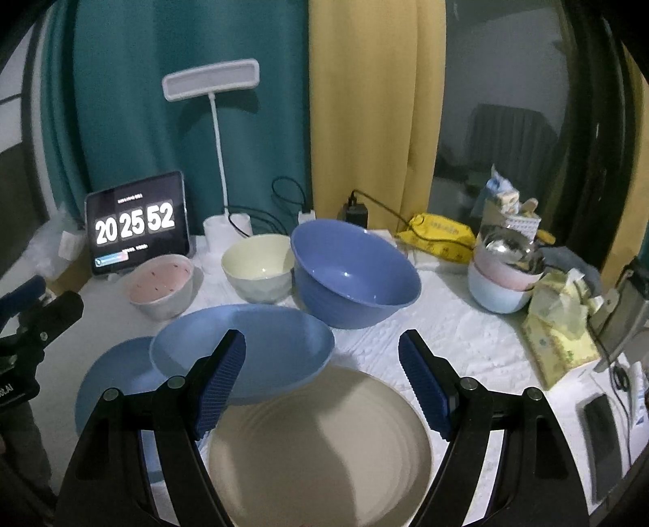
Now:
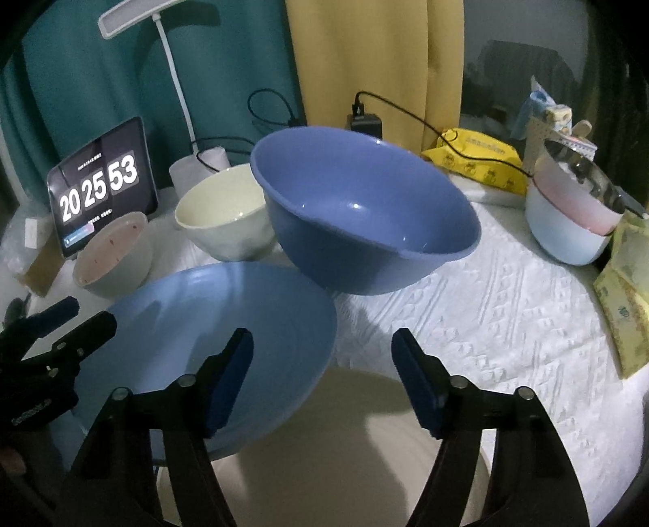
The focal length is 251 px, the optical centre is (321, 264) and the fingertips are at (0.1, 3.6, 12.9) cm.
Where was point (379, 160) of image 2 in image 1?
[363, 244]
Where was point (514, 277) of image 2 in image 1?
[452, 322]
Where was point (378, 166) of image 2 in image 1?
[362, 248]
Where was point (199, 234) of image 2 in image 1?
[240, 282]
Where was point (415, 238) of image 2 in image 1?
[381, 296]
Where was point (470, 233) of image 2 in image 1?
[413, 293]
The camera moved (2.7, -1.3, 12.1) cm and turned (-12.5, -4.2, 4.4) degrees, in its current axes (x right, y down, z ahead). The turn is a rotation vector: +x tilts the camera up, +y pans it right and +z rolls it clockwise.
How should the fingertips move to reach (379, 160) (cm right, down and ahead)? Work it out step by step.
Same point in image 1: (363, 244)
Lens distortion: too large to triangulate
Depth ~ 21.0 cm
Right of the camera ~ 5.3 cm
Down from the camera ~ -9.4 cm
Offset = (right, down, depth) - fingertips = (5.3, -9.4, 21.0) - (0.1, 3.6, 12.9) = (5.2, -13.0, 8.1) cm
Would closing now pinch that exact spot? no
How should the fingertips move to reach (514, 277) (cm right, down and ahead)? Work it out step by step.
Same point in image 1: (452, 322)
Lens distortion: too large to triangulate
Depth ~ 18.7 cm
Right of the camera ~ 18.5 cm
Down from the camera ~ 1.2 cm
Offset = (right, down, depth) - fingertips = (18.5, 1.2, 18.7) - (0.1, 3.6, 12.9) = (18.4, -2.4, 5.8) cm
Would closing now pinch that exact spot? no
